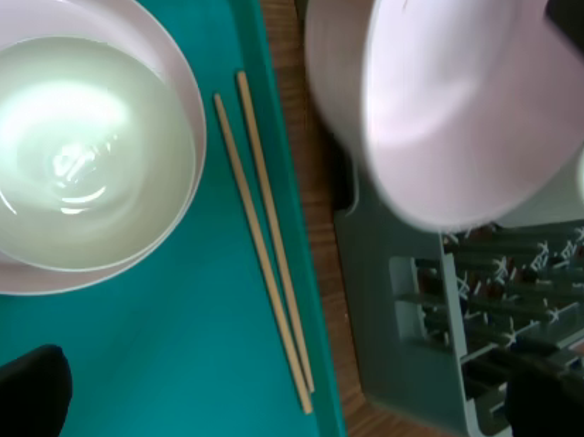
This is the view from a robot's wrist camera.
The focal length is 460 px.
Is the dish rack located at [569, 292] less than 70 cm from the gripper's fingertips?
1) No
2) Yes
2) Yes
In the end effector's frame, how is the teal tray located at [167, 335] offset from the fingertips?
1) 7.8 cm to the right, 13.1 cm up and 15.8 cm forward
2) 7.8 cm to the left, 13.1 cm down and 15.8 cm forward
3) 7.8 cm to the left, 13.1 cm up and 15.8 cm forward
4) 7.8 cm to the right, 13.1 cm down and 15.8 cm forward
2) 7.8 cm to the left, 13.1 cm down and 15.8 cm forward
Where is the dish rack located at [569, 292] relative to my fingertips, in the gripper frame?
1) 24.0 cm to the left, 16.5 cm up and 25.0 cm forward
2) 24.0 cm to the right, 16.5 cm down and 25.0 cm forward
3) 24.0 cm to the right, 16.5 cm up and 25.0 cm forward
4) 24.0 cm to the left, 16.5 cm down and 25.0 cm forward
2) 24.0 cm to the right, 16.5 cm down and 25.0 cm forward
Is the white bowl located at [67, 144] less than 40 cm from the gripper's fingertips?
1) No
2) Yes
2) Yes
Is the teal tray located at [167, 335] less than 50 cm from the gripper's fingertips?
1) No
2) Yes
2) Yes
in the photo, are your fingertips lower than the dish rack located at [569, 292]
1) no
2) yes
2) yes
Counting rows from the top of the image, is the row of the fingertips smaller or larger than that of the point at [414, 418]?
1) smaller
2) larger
1) smaller
